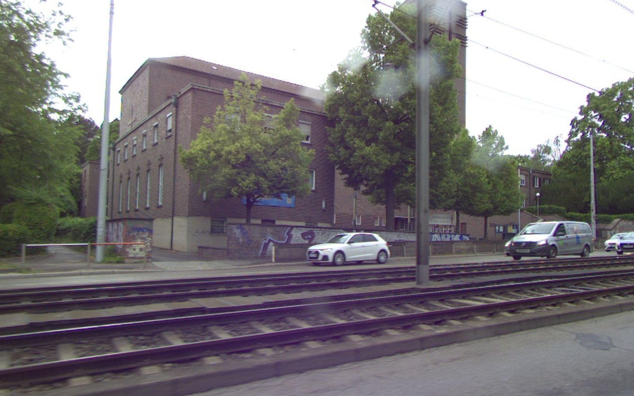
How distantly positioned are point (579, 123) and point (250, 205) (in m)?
51.9

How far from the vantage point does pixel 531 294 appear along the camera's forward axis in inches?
400

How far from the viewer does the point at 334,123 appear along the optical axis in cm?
3018

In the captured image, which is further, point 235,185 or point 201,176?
point 201,176

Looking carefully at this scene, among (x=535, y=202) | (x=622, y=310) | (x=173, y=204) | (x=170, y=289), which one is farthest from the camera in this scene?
(x=535, y=202)

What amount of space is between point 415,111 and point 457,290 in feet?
13.4

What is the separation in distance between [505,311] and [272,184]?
1717 cm

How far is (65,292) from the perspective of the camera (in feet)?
27.3

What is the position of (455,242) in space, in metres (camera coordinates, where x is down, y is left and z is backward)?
(2.64, -8.41, -28.05)

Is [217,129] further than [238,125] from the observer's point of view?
No

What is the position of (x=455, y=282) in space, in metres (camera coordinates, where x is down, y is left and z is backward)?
(1.89, -3.20, -10.67)

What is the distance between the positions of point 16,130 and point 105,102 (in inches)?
218

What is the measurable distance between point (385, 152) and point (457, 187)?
18243 mm

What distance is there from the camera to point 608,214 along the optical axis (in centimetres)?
5417

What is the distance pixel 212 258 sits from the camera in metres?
20.2

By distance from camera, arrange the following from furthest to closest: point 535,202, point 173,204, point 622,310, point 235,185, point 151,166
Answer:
point 535,202 > point 151,166 > point 173,204 > point 235,185 > point 622,310

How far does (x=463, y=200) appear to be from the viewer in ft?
144

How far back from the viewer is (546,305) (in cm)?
823

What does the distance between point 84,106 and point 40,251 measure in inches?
582

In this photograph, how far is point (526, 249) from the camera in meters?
22.8

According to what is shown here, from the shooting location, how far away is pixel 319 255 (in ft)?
65.2

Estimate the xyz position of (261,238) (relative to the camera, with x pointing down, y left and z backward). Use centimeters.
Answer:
(193, 278, -2201)

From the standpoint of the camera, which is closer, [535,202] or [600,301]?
[600,301]
